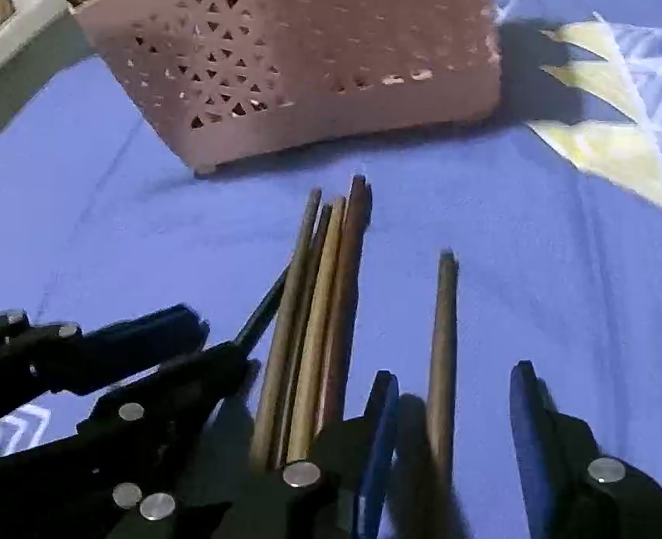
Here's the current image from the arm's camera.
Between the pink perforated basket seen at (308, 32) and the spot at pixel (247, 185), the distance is 7.6 centimetres.
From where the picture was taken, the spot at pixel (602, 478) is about 6.8 centimetres away.
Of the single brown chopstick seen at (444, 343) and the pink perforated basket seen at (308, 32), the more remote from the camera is the pink perforated basket.
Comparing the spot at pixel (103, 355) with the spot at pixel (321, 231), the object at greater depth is the spot at pixel (321, 231).
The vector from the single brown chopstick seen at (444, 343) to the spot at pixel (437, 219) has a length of 4.7 centimetres.
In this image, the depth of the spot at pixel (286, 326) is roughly 15.4 centimetres.
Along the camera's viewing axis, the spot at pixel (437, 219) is 16.0 centimetres out.
